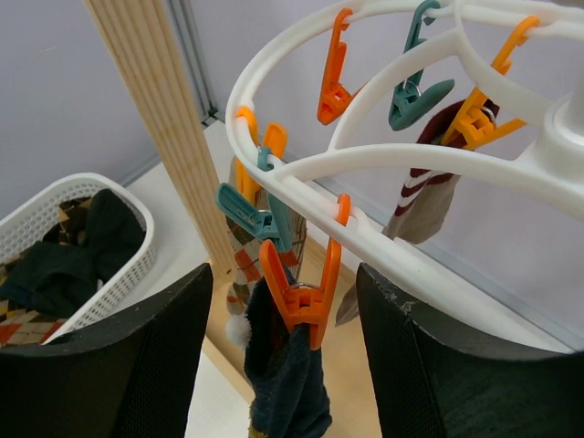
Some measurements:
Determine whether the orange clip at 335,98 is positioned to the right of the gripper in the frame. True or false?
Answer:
True.
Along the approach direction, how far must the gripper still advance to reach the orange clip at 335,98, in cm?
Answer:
11.5 cm.
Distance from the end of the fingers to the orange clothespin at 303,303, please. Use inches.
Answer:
0.7 in.
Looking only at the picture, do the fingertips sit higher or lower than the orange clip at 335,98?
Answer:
Lower.
